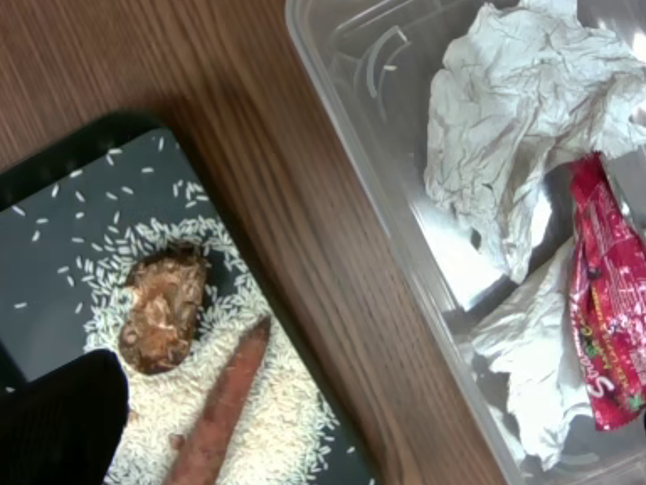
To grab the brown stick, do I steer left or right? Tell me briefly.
Left for the brown stick.
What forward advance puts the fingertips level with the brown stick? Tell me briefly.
About 12.2 cm.
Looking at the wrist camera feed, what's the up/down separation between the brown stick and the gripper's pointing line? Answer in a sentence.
Move 18.4 cm down.
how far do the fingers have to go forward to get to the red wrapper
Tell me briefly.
14.5 cm more.
